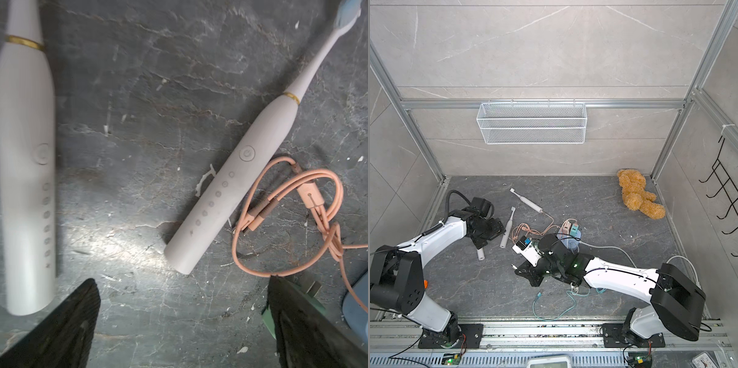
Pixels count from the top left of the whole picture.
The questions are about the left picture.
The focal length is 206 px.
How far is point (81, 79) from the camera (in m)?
0.118
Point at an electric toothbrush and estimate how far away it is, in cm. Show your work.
Position in the image: (233, 184)
Edge pixels: (252, 124), (280, 144)
Size in pixels = √((280 − 252)² + (144 − 124)²) = 34 px
Actual size ≈ 2.4 cm
Distance = focal length × actual size ÷ size in pixels = 206 × 2.4 ÷ 34 = 14.5 cm
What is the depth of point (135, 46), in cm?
12.1
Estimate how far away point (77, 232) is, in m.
0.139
